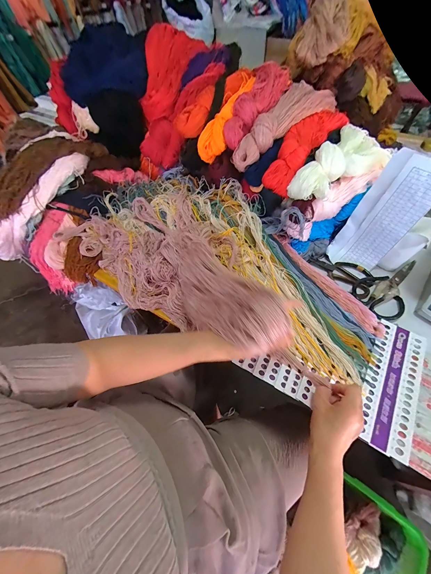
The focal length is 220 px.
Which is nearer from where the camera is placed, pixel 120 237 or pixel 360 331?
pixel 360 331

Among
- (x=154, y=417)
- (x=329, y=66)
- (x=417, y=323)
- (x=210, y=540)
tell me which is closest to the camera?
(x=210, y=540)

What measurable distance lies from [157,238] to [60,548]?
0.564 metres

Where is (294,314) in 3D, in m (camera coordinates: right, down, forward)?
(0.167, 0.060, 0.473)

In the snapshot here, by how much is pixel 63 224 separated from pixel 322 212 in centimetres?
69.3

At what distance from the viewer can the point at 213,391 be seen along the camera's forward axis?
820 millimetres

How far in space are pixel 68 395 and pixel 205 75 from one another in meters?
0.780

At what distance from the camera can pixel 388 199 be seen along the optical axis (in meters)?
0.486

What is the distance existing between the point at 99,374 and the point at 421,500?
0.999 metres

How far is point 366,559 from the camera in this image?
60.4cm

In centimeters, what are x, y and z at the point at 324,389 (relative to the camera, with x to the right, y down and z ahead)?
(18.6, 17.6, 38.0)

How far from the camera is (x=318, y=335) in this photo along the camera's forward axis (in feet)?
1.497

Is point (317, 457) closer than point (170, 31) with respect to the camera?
Yes

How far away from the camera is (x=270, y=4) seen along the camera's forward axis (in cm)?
163.3

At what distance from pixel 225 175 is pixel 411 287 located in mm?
536

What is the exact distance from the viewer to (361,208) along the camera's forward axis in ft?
1.755

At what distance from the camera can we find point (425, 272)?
0.554m

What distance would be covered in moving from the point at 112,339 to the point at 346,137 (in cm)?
69.2

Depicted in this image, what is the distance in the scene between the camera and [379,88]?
729 mm

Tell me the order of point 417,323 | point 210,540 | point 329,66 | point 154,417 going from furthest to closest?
point 329,66 → point 417,323 → point 154,417 → point 210,540

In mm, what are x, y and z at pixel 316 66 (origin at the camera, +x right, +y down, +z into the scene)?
(303, -661, 666)

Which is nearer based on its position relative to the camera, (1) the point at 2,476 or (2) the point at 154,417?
(1) the point at 2,476

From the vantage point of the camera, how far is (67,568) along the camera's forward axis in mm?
159
